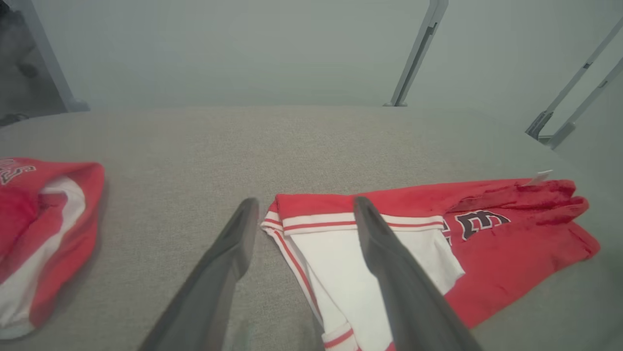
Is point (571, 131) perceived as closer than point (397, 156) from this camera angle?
No

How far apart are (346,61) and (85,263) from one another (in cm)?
75.7

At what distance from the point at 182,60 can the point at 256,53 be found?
18.9 cm

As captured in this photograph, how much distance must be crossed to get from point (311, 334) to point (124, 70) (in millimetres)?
733

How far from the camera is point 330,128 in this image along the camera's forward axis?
404mm

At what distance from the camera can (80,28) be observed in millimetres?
515

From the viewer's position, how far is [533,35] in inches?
34.34

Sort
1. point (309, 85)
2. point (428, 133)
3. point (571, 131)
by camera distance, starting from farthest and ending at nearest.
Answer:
point (571, 131), point (309, 85), point (428, 133)

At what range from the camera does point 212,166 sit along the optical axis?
0.292 metres

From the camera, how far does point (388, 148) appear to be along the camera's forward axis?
38.3 cm

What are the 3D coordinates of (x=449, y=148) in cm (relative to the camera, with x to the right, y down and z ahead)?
(23.7, -4.6, 41.7)

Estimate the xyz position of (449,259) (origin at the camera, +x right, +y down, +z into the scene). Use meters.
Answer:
(0.123, 0.075, 0.212)

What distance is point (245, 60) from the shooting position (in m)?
0.666

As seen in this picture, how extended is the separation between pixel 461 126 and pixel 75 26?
0.860 m

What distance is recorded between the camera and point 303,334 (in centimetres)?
18.3

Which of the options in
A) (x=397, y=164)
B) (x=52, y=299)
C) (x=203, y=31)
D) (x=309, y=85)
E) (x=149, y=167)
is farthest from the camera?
(x=309, y=85)

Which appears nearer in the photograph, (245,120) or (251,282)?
(251,282)

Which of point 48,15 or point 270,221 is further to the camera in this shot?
point 48,15

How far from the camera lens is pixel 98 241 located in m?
0.204

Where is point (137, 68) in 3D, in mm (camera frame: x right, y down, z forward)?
(-435, -268, 602)

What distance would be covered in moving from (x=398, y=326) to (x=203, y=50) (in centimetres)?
72.7

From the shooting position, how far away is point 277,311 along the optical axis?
19.1 cm

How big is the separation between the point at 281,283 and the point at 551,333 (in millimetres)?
283
